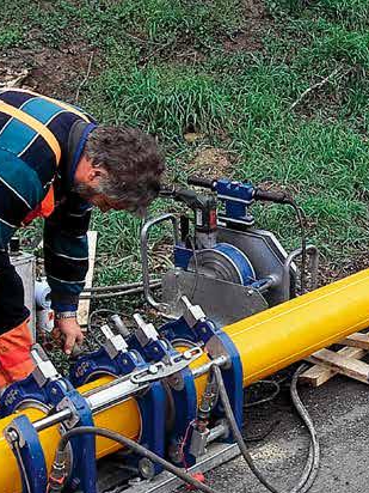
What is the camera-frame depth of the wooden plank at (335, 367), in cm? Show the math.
Edges: (301, 376), (368, 369)
Physical span across the line of sight: about 30.9 cm
Span in the image = sqrt((368 - 301)^2 + (376 - 369)^2) = 67 px
Focal length: about 890 px
Depth = focal length * physical span / span in the image = 890 * 30.9 / 67 = 410.5 cm
